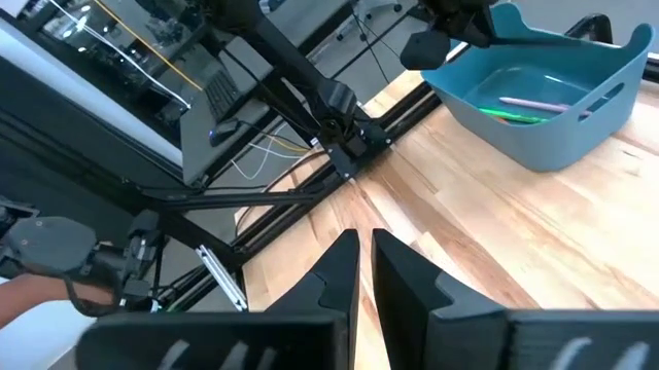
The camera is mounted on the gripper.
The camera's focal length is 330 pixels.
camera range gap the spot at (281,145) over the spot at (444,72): 6.9 feet.
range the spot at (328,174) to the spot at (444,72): 1.0 feet.
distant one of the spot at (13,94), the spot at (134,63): The spot at (134,63).
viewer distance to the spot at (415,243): 1.7 feet.
